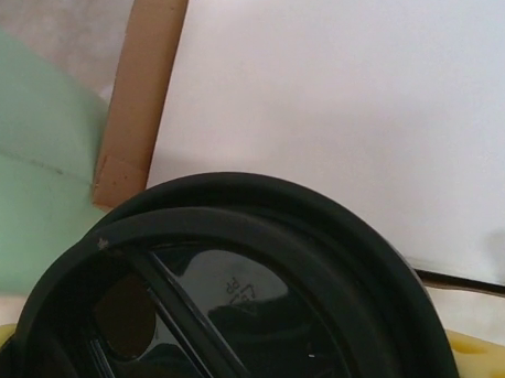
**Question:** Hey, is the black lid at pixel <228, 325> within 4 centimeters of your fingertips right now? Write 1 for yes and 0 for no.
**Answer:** 1

